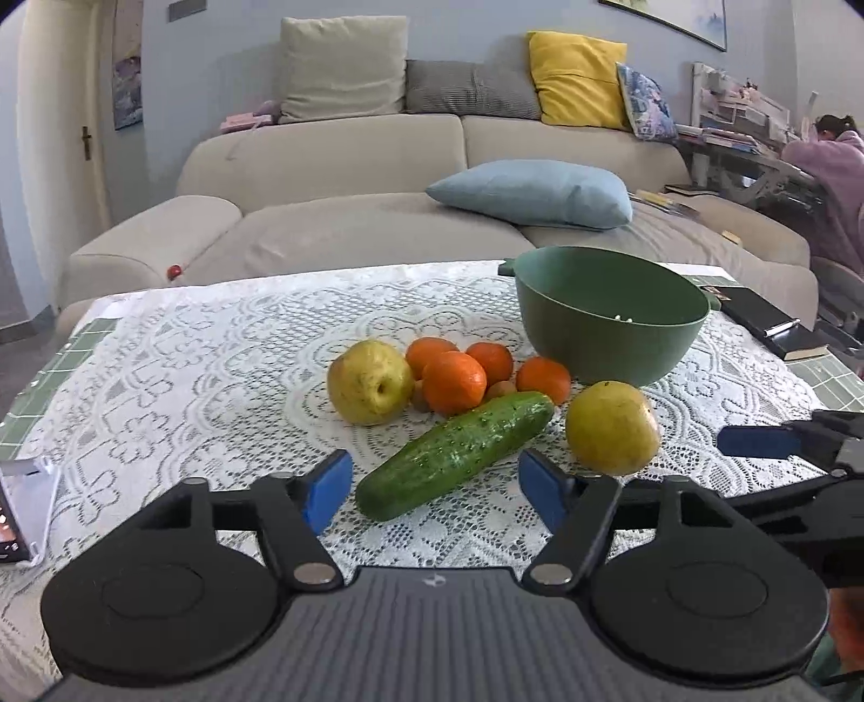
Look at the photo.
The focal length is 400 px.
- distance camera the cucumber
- 9.1 inches
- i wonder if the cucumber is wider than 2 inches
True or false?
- false
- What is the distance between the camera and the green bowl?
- 17.6 inches
